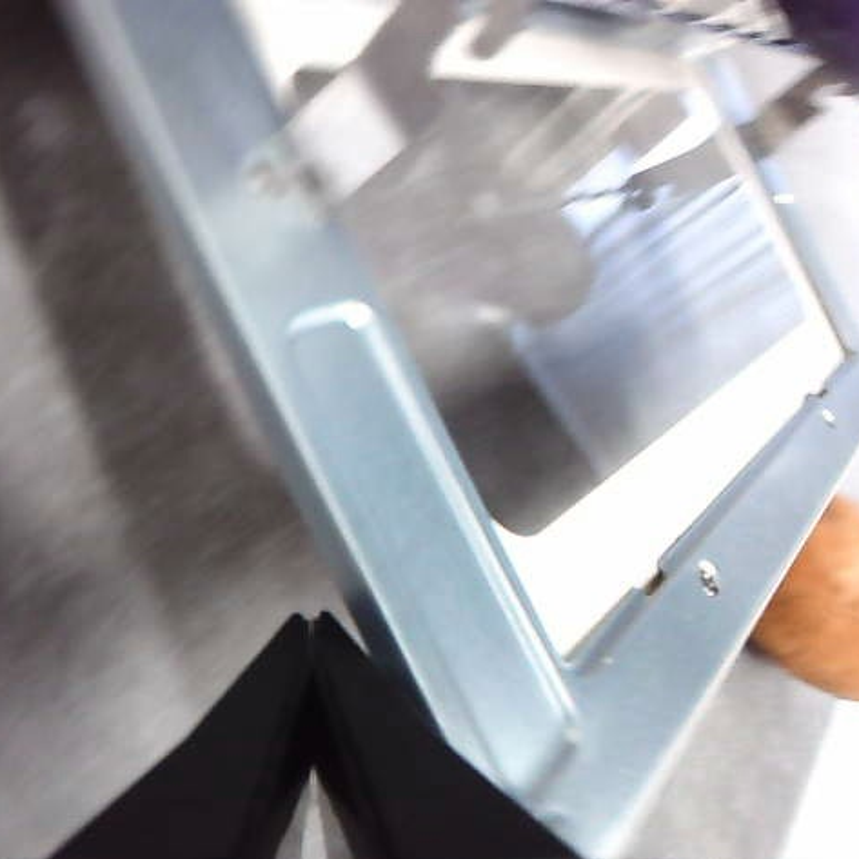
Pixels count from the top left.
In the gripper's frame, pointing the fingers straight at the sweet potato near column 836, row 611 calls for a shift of 178mm to the right and 84mm down.
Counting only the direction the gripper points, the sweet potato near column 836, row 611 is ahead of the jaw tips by 140mm.
